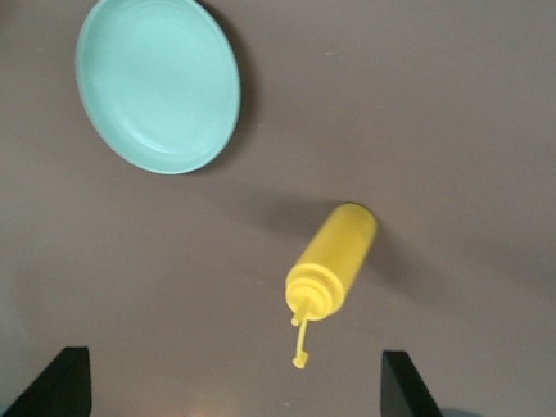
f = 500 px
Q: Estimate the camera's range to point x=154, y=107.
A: 0.545 m
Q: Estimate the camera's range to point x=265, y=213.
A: 0.551 m
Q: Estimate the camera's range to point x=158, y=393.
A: 0.743 m
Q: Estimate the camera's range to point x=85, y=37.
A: 0.520 m
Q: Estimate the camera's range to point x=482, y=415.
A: 0.546 m
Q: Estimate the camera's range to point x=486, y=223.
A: 0.462 m
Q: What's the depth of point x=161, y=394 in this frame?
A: 0.743 m
